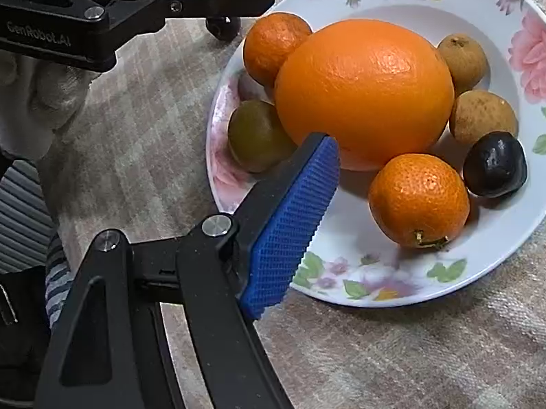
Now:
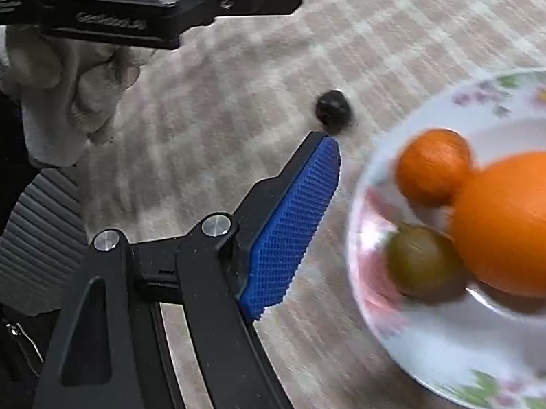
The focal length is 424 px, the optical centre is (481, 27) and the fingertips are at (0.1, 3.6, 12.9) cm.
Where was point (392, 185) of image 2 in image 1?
[245, 70]
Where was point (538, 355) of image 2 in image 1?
[369, 240]
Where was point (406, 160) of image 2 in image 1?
[248, 40]
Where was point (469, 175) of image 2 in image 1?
[293, 48]
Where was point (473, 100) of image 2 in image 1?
out of view
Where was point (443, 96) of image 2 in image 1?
out of view
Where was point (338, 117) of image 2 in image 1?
[227, 28]
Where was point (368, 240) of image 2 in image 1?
[219, 121]
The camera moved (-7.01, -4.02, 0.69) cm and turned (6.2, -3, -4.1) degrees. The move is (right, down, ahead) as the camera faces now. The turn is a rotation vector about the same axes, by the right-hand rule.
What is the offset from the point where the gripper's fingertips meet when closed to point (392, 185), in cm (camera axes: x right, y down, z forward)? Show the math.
Same point in image 1: (245, 70)
Lens distortion: too large to triangulate
Depth by eye ≈ 19.7 cm
Right of the camera ≈ -4.4 cm
Down from the camera ≈ 7.9 cm
From the fingertips = (right, down, depth) − fingertips = (-4.4, 7.9, 19.7) − (0.1, 3.6, 12.9) = (-4.5, 4.3, 6.8) cm
Would the fingertips close on that exact spot? no
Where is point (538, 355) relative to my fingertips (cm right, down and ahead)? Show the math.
Same point in image 1: (369, 240)
Lens distortion: too large to triangulate
Depth by eye ≈ 14.2 cm
Right of the camera ≈ 2.5 cm
Down from the camera ≈ 14.3 cm
From the fingertips = (right, down, depth) − fingertips = (2.5, 14.3, 14.2) − (0.1, 3.6, 12.9) = (2.4, 10.7, 1.3) cm
Would the fingertips close on that exact spot? no
